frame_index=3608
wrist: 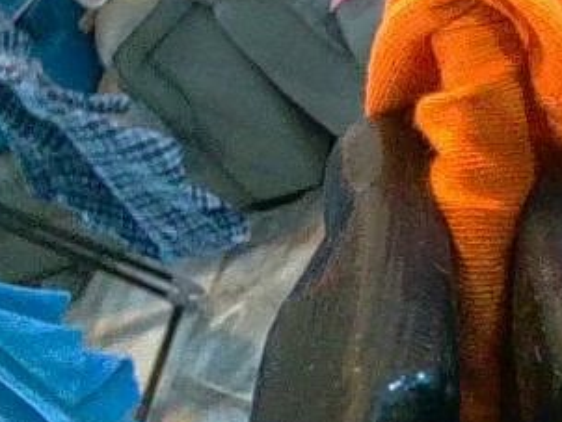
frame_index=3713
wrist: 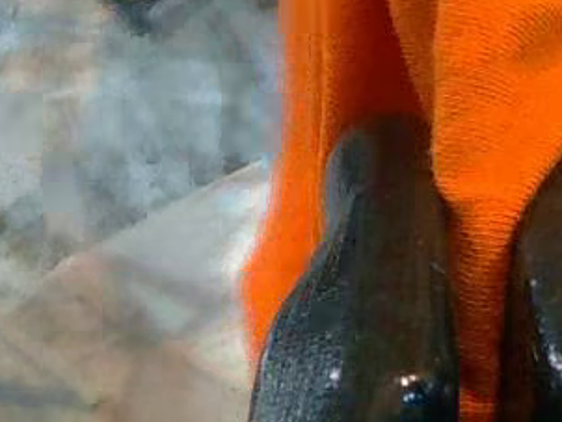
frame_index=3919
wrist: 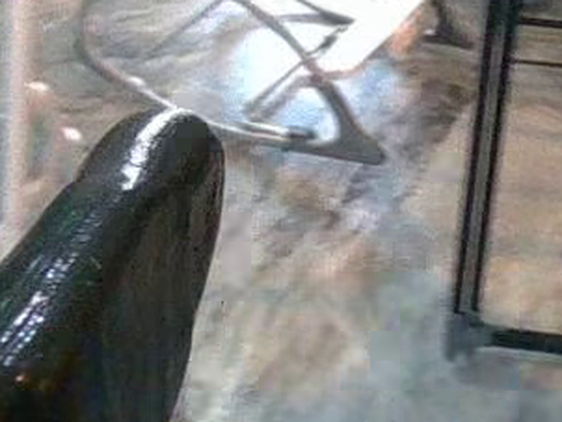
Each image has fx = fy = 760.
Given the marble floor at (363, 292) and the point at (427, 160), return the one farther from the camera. point at (427, 160)
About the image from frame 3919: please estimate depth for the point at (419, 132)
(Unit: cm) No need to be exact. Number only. 124
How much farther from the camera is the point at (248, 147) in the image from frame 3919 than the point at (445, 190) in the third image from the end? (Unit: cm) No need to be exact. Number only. 118
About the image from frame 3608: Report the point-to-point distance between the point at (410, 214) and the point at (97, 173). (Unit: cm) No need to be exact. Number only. 91
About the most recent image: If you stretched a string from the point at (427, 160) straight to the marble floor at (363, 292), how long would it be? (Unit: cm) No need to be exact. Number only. 28
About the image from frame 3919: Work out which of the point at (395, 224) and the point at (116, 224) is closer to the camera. point at (116, 224)
